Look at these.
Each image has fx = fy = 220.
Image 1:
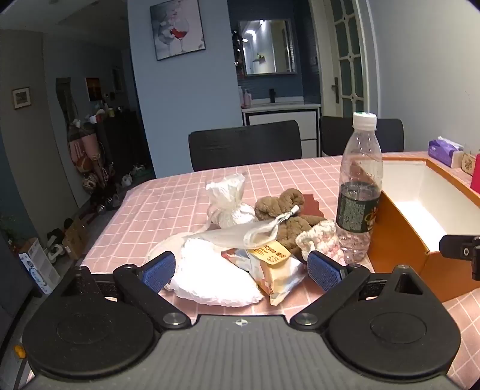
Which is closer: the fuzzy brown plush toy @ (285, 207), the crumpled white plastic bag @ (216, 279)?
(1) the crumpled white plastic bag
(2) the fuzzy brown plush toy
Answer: 1
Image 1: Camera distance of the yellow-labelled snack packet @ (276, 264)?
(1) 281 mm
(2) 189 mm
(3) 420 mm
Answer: 1
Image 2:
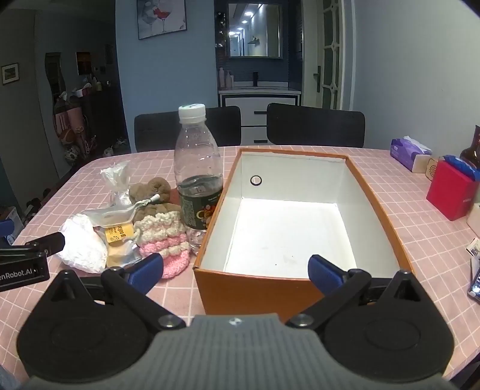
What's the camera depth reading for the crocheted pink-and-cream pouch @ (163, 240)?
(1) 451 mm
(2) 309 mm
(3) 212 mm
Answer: 2
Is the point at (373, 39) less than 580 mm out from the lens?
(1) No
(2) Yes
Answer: 1
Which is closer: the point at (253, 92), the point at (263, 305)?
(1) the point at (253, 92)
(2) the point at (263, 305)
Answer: 2
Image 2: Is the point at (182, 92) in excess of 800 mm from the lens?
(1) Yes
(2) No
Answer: 1
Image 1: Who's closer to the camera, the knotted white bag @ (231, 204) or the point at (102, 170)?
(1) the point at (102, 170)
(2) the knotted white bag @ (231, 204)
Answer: 2
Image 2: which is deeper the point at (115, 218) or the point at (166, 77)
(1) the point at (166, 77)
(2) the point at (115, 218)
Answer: 1
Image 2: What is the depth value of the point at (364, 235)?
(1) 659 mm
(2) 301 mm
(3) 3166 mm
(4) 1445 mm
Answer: 2
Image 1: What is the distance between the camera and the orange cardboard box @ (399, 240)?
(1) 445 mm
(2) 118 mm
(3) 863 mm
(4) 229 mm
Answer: 4
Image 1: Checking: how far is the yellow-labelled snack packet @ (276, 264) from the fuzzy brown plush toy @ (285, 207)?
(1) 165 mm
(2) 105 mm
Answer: 2
